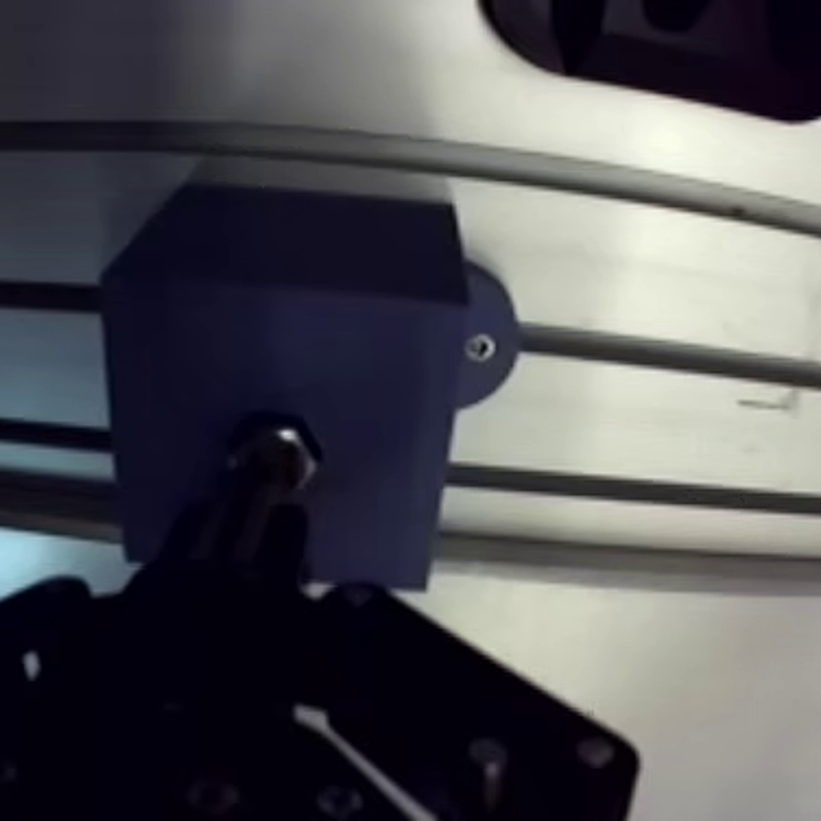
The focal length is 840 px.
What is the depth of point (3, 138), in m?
0.211
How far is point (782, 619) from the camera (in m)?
0.285
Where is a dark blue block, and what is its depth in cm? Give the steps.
Location: (282, 291)
Edge pixels: (111, 367), (454, 398)
Apparent span = √((454 - 111)² + (398 - 367)²) = 344 px
Physical span ≈ 7.2 cm
Depth = focal length × physical span / apparent span = 840 × 7.2 / 344 = 17.6 cm
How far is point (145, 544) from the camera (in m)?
0.192
